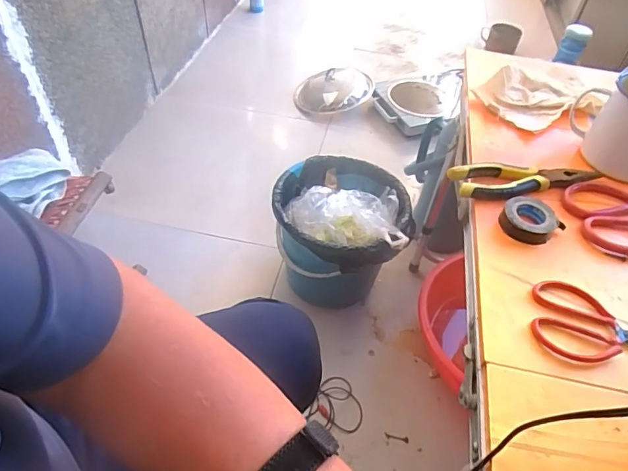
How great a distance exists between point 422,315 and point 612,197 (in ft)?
1.573

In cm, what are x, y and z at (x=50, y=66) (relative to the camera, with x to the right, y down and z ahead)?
(-62.4, -39.8, 108.5)

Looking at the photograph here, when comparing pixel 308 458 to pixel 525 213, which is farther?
pixel 525 213

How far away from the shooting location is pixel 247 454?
0.760 ft

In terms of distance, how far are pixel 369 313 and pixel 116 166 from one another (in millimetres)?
833

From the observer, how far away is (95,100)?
1258 millimetres

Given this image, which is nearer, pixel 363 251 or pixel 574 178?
pixel 574 178

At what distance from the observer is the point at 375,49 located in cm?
191.0

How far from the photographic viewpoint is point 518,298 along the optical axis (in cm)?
41.6

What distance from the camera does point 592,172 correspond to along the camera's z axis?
52.7 centimetres

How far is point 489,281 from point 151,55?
1.440 meters

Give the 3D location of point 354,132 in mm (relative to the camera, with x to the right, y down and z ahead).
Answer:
(135, -344, 1523)

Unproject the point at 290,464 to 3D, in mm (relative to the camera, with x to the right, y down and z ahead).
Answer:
(-12, 118, 229)

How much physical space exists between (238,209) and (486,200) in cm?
86.8

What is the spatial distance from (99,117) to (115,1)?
0.337 metres

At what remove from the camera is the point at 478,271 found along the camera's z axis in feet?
1.443

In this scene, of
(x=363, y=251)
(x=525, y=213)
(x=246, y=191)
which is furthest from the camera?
(x=246, y=191)

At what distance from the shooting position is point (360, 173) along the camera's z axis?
3.310ft

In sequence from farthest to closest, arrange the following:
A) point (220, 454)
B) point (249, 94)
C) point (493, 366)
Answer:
point (249, 94), point (493, 366), point (220, 454)

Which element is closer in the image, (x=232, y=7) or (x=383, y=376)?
(x=383, y=376)

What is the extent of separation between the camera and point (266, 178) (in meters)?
1.331

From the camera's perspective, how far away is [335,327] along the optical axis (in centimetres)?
101.5

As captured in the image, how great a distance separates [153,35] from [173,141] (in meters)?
0.395
